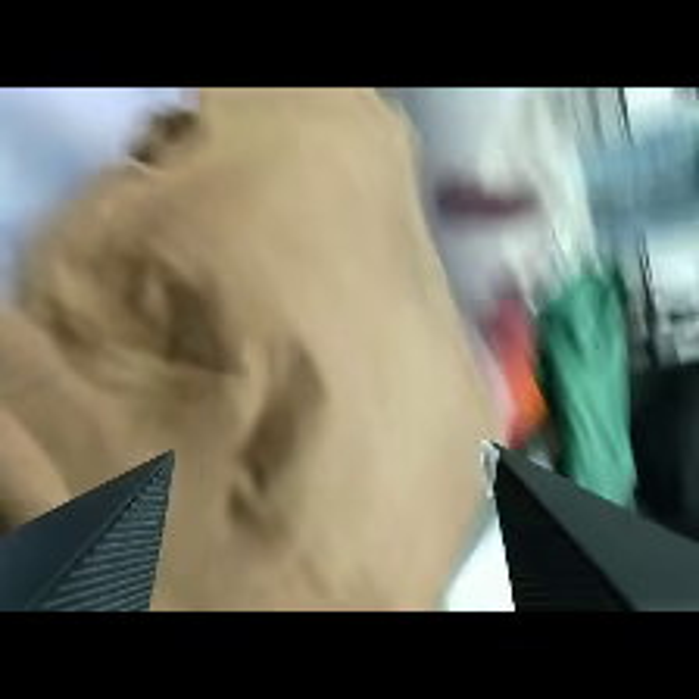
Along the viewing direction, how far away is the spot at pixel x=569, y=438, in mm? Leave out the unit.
903

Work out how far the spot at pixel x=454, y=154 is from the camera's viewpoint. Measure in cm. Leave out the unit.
72.6

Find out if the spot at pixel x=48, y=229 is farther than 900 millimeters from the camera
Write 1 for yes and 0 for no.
0

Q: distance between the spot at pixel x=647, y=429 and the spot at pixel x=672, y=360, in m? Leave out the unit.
0.156

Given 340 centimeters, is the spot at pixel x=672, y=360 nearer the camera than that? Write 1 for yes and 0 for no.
1

